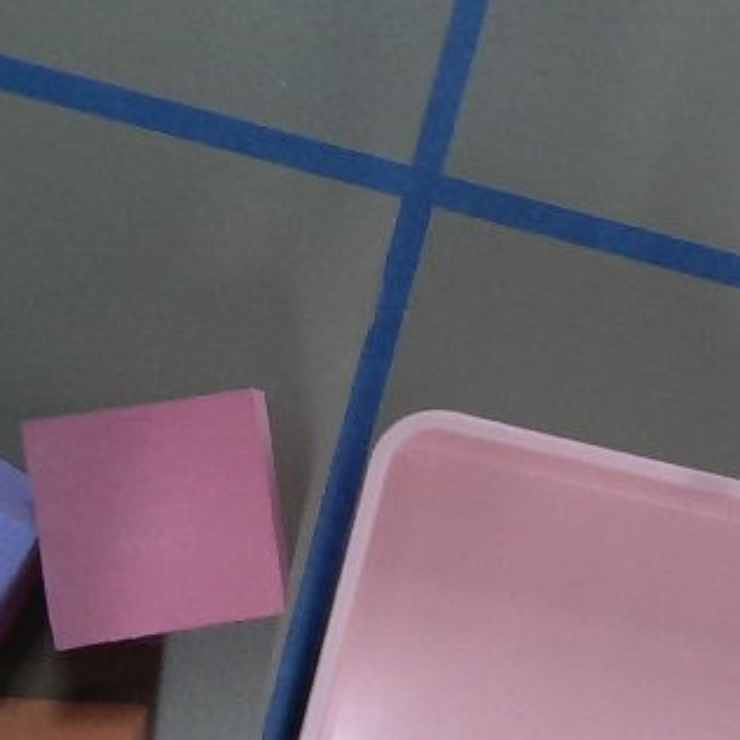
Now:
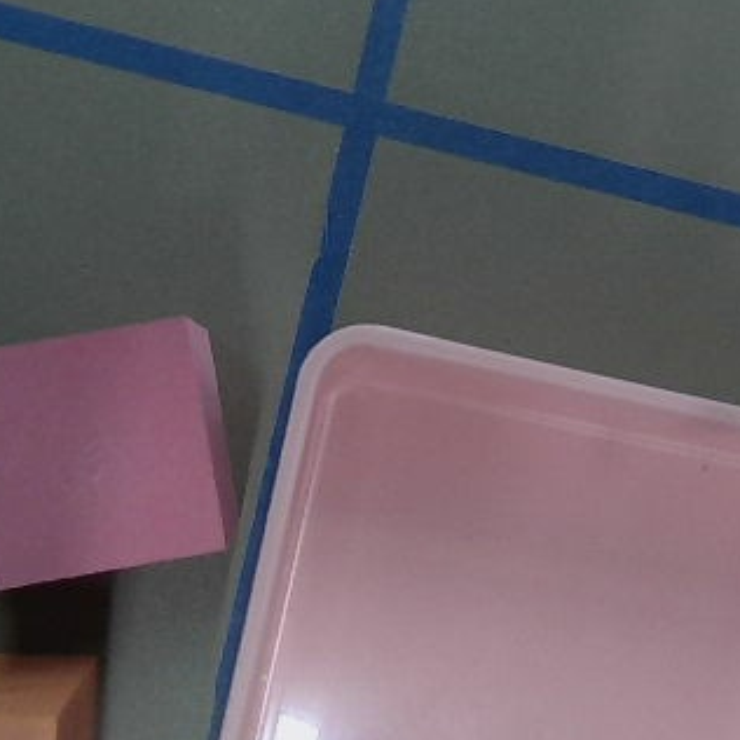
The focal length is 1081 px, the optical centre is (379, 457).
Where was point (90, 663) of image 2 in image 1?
[142, 713]
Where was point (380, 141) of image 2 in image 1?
[436, 212]
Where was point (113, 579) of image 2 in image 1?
[166, 631]
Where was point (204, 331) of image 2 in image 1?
[263, 395]
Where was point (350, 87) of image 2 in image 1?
[407, 160]
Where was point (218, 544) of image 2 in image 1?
[277, 608]
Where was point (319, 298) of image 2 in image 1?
[373, 363]
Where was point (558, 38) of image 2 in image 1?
[609, 115]
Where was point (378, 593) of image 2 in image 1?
[422, 650]
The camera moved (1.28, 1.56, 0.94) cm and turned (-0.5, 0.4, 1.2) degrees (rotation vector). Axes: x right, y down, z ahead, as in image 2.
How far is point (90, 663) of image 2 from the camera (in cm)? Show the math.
Match in image 1: (142, 713)
Lens distortion: small
Without the rotation = (142, 713) rotated by (0.5, -0.4, -1.2) degrees = (140, 708)
Shift in x = 140 − 90 = 50 px
Pixels from centre = 140 − 379 = -239 px
Depth = (focal length × move right − pixels from centre × move ahead) ÷ shift = (1081 × 1.28 − (-239) × 0.94) ÷ 50 = (1383.68 − (-224.66)) ÷ 50 = 1608.34 ÷ 50 = 32.2 cm
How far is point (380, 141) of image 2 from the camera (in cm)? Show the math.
Match in image 1: (436, 212)
Lens distortion: small
Without the rotation = (436, 212) rotated by (0.5, -0.4, -1.2) degrees = (423, 201)
Shift in y = 201 − 141 = 60 px
Pixels from centre = 201 − 457 = -256 px
Depth = (focal length × move down − pixels from centre × move ahead) ÷ shift = (1081 × 1.56 − (-256) × 0.94) ÷ 60 = (1686.36 − (-240.64)) ÷ 60 = 1927 ÷ 60 = 32.1 cm
